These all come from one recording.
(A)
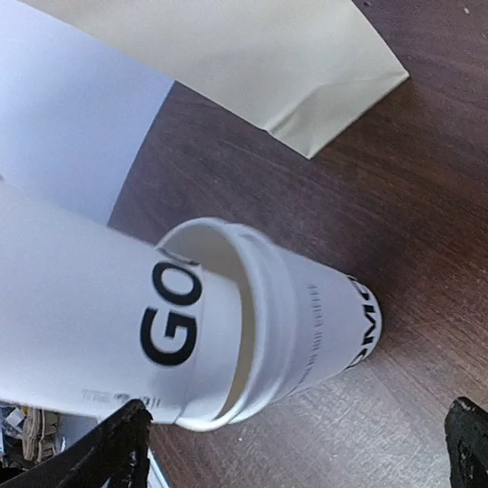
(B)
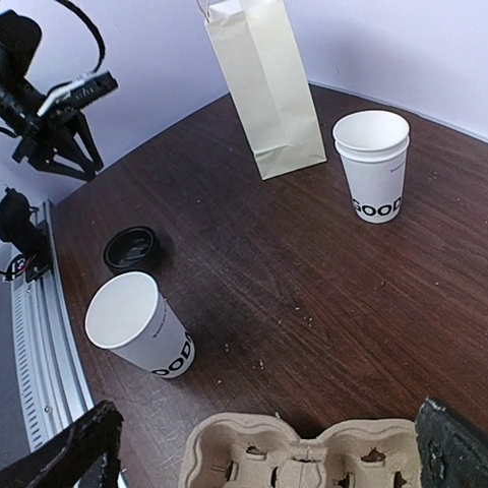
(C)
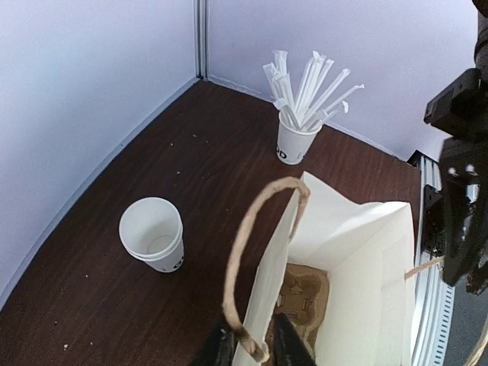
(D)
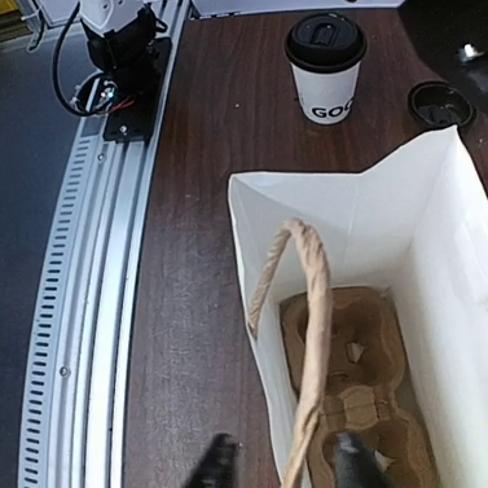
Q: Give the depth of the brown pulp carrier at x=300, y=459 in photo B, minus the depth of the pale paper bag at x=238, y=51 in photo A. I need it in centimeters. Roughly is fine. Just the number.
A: 5
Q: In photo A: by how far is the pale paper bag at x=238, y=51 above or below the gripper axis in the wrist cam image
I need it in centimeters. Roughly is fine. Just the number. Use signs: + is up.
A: 12
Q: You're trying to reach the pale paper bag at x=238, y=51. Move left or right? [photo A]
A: left
